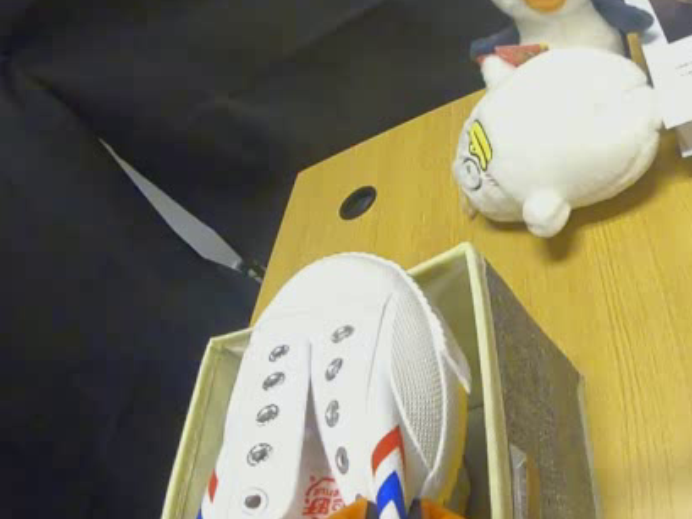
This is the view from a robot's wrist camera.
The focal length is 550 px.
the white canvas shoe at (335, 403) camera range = 16 cm.
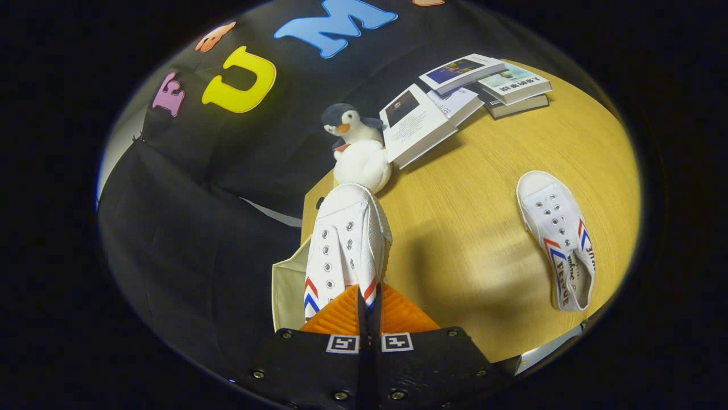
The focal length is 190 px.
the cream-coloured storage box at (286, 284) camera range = 36 cm.
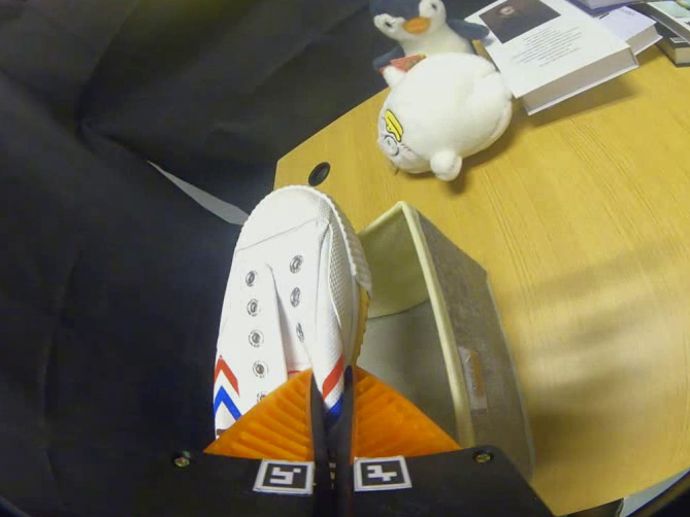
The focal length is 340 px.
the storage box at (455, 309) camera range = 19 cm.
